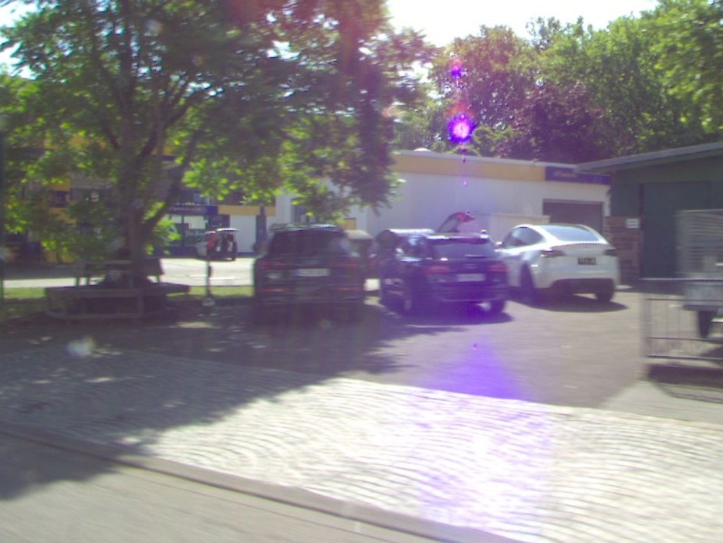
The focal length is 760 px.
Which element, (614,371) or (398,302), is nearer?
(614,371)

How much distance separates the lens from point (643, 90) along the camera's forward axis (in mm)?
42352

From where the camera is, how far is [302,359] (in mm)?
9327

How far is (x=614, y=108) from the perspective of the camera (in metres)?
42.6

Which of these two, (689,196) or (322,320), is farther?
(689,196)

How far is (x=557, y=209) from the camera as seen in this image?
1467 inches

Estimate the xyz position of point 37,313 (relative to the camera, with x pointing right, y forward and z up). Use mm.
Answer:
(-5519, 14019, -679)

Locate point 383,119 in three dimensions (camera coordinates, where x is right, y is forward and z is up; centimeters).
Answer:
(44, 1433, 277)

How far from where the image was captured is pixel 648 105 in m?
41.6

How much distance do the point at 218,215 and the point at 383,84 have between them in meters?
43.6

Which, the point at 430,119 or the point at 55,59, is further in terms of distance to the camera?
the point at 430,119

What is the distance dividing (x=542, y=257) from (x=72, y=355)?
876cm

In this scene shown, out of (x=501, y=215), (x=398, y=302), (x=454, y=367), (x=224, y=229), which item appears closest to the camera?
(x=454, y=367)

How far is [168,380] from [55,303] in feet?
26.6

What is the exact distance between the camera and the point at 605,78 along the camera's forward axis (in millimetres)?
47717

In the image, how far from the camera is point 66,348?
10492mm

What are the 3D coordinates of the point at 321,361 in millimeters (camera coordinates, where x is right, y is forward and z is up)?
(-448, 9244, -1032)

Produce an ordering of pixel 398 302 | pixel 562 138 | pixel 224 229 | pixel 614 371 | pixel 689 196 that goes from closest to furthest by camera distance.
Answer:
pixel 614 371
pixel 398 302
pixel 689 196
pixel 562 138
pixel 224 229

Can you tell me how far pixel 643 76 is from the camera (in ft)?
137

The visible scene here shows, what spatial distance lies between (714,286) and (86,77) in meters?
14.0

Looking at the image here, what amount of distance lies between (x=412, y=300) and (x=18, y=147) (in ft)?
28.4

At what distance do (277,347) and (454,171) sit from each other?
20.6m

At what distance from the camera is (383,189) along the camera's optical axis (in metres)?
16.0
